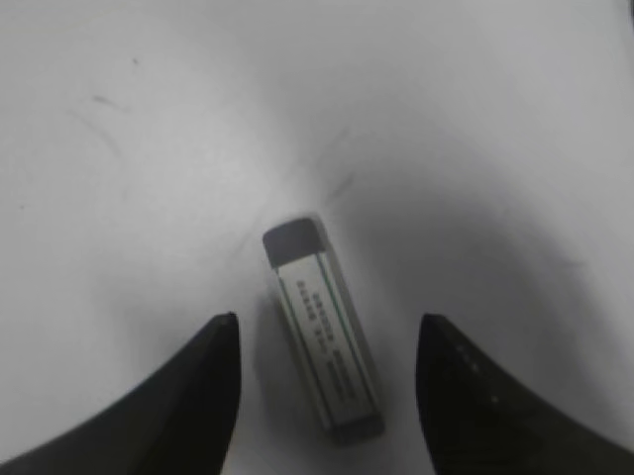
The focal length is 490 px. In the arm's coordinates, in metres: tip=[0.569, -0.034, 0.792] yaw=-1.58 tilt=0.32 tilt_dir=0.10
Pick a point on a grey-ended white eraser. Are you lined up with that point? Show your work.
Grey-ended white eraser: at (323, 341)
Going straight down, the gripper lands at: (328, 349)
Error right in the image ≈ -0.001 m
Error up in the image ≈ 0.002 m
Image right, in the arm's axes = (cos(yaw), sin(yaw)) = (cos(-1.58), sin(-1.58)) = (-0.009, -1.000)
Image up, in the arm's axes = (-sin(yaw), cos(yaw)) = (1.000, -0.009)
Move = error right × image right + error up × image up = -0.001 × (-0.009, -1.000) + 0.002 × (1.000, -0.009) = (0.002, 0.001) m
New position = tip + move = (0.569, -0.034) + (0.002, 0.001) = (0.571, -0.033) m
Distance to move = √(0.002² + 0.001²) = 0.002 m
Lined up (within 0.02 m)? 0.002 < 0.02, so yes
